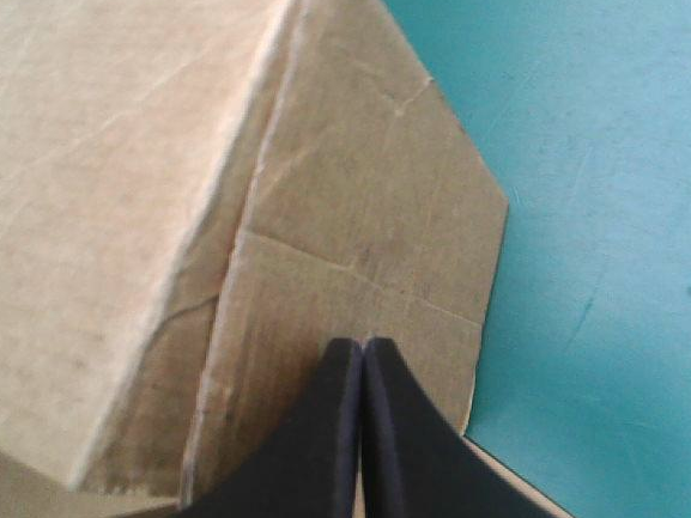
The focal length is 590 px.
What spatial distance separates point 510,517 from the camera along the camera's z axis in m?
0.065

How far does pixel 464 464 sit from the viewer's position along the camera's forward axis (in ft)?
0.253

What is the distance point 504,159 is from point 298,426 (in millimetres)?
207

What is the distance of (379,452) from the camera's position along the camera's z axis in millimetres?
84

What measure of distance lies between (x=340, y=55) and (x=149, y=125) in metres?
0.037

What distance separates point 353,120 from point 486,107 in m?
0.172

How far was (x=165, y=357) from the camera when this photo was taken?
0.090 m

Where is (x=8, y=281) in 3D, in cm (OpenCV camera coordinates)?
(-5.6, 0.4, 10.2)

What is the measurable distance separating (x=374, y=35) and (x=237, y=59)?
3.4 cm

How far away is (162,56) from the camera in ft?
0.332

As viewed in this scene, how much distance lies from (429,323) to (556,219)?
102 mm

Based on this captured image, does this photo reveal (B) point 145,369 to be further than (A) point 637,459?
No

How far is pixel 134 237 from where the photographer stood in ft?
0.306

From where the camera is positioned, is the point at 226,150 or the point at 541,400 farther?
the point at 541,400

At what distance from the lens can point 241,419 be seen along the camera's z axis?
105mm

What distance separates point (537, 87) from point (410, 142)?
0.147 meters

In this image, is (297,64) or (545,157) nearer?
(297,64)

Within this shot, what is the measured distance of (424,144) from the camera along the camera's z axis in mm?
151

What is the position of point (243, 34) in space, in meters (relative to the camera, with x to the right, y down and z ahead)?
(-0.017, -0.037, 0.095)

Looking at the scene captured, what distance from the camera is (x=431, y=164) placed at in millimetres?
159

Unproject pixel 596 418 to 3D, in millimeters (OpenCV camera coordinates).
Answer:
(99, 62, 237)
